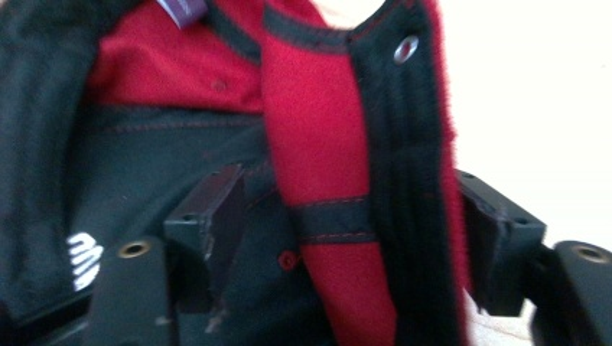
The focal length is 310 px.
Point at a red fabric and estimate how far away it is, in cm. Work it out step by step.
Position in the image: (345, 264)
Edge pixels: (324, 301), (385, 285)
Size in the image = √((385 - 324)² + (301 - 285)²) = 63 px
Actual size ≈ 1.6 cm
Distance from the camera = focal length · actual size / size in the image = 310 · 1.6 / 63 = 7.9 cm
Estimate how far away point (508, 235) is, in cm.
6.5
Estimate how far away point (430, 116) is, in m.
0.065
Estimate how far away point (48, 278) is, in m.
0.096
